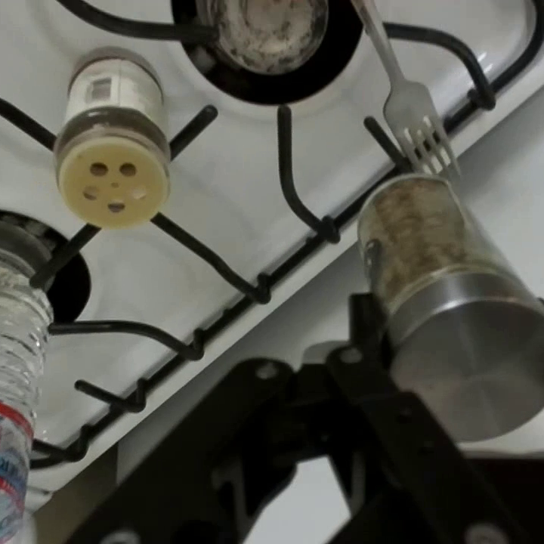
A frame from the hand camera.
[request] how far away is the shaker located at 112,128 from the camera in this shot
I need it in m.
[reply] Maybe 0.207 metres.
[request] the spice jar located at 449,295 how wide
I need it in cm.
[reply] Just about 3.8 centimetres.
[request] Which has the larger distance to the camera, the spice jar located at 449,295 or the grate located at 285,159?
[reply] I'd go with the grate.
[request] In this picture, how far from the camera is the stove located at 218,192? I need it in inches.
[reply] I'd estimate 13.3 inches.
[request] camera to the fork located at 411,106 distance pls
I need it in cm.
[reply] Somewhere near 29.5 centimetres.
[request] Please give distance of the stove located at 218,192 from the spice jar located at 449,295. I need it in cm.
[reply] About 23.7 centimetres, straight-line.
